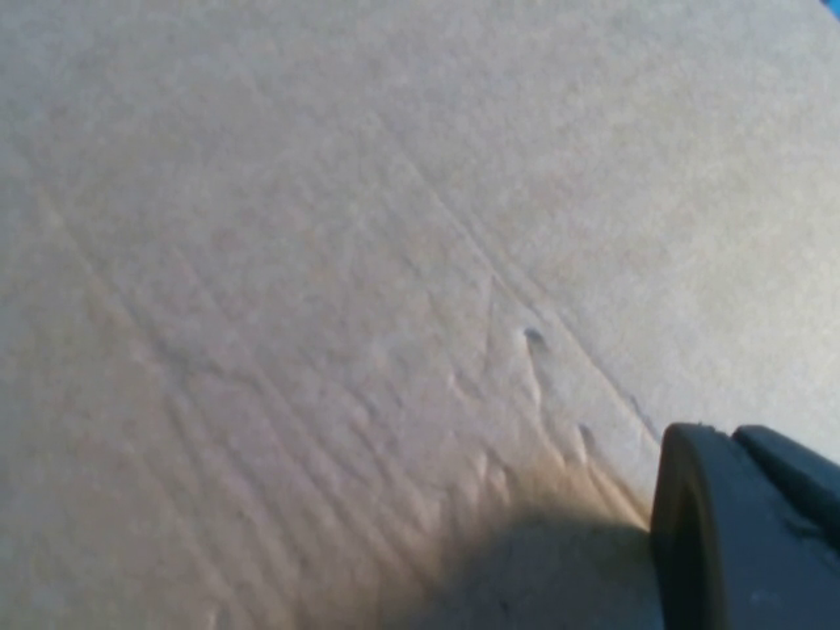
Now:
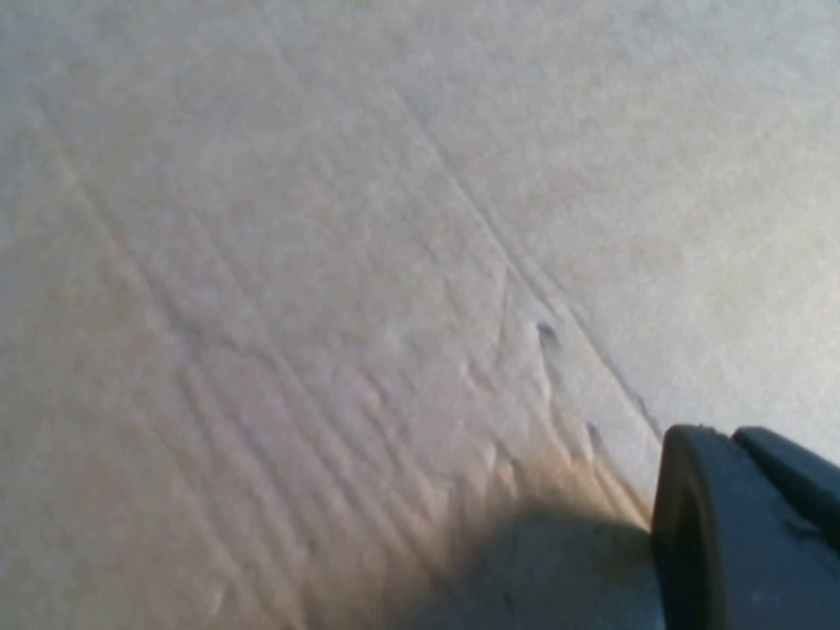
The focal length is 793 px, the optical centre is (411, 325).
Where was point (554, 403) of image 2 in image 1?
[545, 407]
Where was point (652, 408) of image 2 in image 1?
[646, 407]
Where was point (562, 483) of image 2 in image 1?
[555, 488]
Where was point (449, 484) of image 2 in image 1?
[441, 495]
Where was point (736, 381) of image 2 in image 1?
[730, 376]
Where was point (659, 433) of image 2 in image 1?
[655, 432]
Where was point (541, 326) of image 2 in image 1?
[529, 331]
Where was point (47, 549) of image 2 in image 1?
[44, 579]
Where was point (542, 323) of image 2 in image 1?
[530, 329]
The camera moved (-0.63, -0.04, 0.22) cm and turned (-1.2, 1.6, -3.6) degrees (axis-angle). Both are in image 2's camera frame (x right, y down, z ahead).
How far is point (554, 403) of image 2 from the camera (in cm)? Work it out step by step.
Same point in image 1: (545, 407)
Lens distortion: small
With the camera's turn undone = (545, 407) rotated by (1.2, -1.6, 3.6) degrees = (517, 397)
Parallax in x = 517 - 554 = -37 px
Pixels from centre = 517 - 411 = 106 px
Depth = (focal length · move right - pixels from centre · move ahead) / parallax = (793 · (-0.63) - 106 · 0.22) / (-37) = (-499.59 - 23.32) / (-37) = -522.91 / (-37) = 14.1 cm
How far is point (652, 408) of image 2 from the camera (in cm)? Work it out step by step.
Same point in image 1: (646, 407)
Lens distortion: small
With the camera's turn undone = (646, 407) rotated by (1.2, -1.6, 3.6) degrees = (617, 403)
Parallax in x = 617 - 652 = -35 px
Pixels from centre = 617 - 411 = 206 px
Depth = (focal length · move right - pixels from centre · move ahead) / parallax = (793 · (-0.63) - 206 · 0.22) / (-35) = (-499.59 - 45.32) / (-35) = -544.91 / (-35) = 15.6 cm
